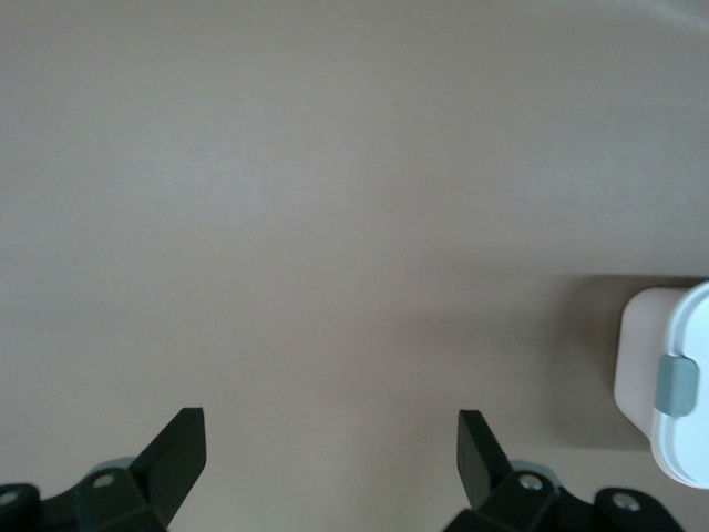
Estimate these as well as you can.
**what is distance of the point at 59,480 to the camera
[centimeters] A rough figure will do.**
69

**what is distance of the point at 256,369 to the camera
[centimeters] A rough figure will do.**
65

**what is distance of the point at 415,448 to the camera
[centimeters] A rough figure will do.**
66

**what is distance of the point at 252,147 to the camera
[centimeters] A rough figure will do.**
60

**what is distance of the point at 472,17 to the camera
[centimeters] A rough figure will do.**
56

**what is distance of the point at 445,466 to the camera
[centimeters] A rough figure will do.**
66

